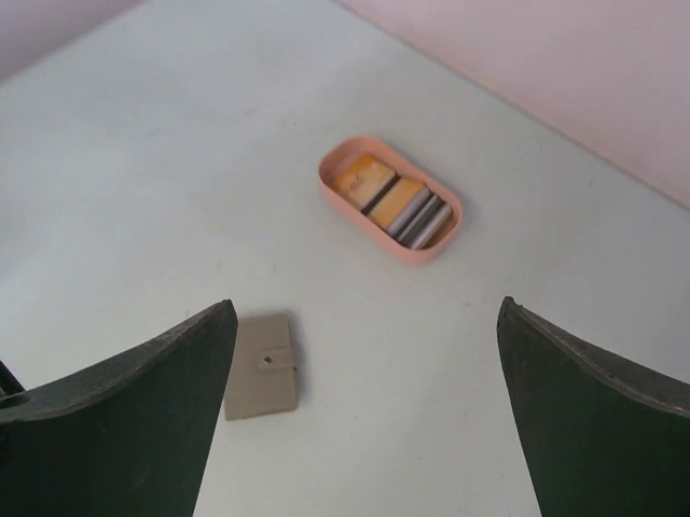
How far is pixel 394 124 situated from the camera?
2.191 ft

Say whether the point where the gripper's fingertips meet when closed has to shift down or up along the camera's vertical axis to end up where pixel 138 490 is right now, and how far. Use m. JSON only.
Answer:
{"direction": "down", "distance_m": 0.027}

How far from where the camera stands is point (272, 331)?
0.514 metres

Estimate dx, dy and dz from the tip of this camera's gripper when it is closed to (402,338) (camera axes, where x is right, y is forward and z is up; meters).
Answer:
(0.059, 0.376, -0.074)

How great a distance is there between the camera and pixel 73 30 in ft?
2.610

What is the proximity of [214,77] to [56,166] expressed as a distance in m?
0.254

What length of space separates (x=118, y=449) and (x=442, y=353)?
1.529 ft

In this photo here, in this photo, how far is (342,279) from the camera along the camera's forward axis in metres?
0.560

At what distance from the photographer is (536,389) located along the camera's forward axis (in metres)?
0.113

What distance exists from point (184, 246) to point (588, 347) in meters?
0.546

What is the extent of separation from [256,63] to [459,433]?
0.606 meters

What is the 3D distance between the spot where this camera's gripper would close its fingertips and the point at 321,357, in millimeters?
382

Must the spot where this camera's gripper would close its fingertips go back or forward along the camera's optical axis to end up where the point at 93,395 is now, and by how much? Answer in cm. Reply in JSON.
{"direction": "back", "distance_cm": 7.0}

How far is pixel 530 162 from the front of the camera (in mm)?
635

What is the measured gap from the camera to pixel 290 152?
2.128 ft

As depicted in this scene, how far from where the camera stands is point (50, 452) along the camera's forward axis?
65 millimetres

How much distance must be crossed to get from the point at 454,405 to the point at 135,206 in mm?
464

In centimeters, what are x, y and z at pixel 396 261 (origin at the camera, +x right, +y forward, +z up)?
(6.4, 57.0, -0.3)

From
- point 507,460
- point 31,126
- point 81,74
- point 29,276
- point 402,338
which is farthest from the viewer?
point 81,74

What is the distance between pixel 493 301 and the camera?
54.4cm

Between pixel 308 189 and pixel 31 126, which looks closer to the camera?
pixel 308 189

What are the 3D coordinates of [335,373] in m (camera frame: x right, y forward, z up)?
(-0.009, 0.511, -0.126)

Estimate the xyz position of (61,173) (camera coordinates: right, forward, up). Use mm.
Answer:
(-378, 638, 113)

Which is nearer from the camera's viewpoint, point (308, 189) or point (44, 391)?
point (44, 391)

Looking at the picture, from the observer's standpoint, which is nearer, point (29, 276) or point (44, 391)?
point (44, 391)

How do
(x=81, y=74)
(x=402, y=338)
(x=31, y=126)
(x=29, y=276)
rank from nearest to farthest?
(x=402, y=338), (x=29, y=276), (x=31, y=126), (x=81, y=74)

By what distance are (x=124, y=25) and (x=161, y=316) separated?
52.4 centimetres
